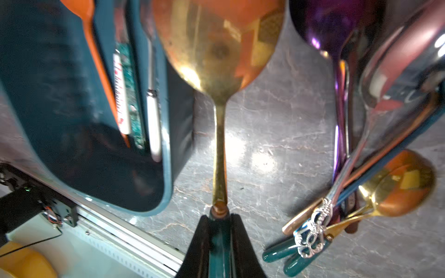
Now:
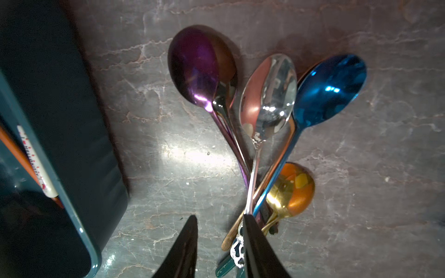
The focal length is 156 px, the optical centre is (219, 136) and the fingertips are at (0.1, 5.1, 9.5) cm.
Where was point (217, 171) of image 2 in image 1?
[301, 143]
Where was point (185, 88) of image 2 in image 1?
[308, 27]
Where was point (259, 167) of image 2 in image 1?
[363, 147]
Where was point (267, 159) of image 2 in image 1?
[375, 139]
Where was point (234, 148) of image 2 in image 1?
[340, 116]
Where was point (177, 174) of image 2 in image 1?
[252, 137]
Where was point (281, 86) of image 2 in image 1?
out of view
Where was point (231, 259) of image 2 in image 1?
[294, 246]
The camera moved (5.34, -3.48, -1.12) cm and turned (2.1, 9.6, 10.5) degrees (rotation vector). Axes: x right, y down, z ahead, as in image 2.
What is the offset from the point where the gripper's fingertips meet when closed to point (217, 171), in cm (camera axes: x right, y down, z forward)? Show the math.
Match in image 1: (301, 143)
Lens distortion: small
With the camera's turn undone = (301, 143) rotated by (-2.1, -9.6, -10.5) degrees = (271, 136)
Shift in x = 271 - 217 = 54 px
Pixels from centre = 271 - 219 = 52 px
Depth = (focal length * move right - pixels from centre * move ahead) / shift = (156 * 5.34 - 52 * (-1.12)) / 54 = (833.04 - (-58.24)) / 54 = 891.28 / 54 = 16.5 cm
Right of the camera ≈ -0.3 cm
Down from the camera ≈ 3.5 cm
Offset = (right, down, depth) - fingertips = (-0.3, 3.5, 16.5) - (0.1, 5.1, 9.5) = (-0.4, -1.6, 7.0) cm
Between the fingers? no
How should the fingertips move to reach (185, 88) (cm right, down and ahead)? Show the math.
Match in image 1: (308, 27)
Lens distortion: small
With the camera's turn undone = (308, 27) rotated by (-2.1, -9.6, -10.5) degrees = (256, 31)
Shift in x = 256 - 185 = 71 px
Pixels from centre = 256 - 219 = 37 px
Depth = (focal length * move right - pixels from centre * move ahead) / shift = (156 * 5.34 - 37 * (-1.12)) / 71 = (833.04 - (-41.44)) / 71 = 874.48 / 71 = 12.3 cm
Right of the camera ≈ -2.7 cm
Down from the camera ≈ -3.5 cm
Offset = (right, down, depth) - fingertips = (-2.7, -3.5, 12.3) - (0.1, 5.1, 9.5) = (-2.8, -8.6, 2.8) cm
Between the fingers? no
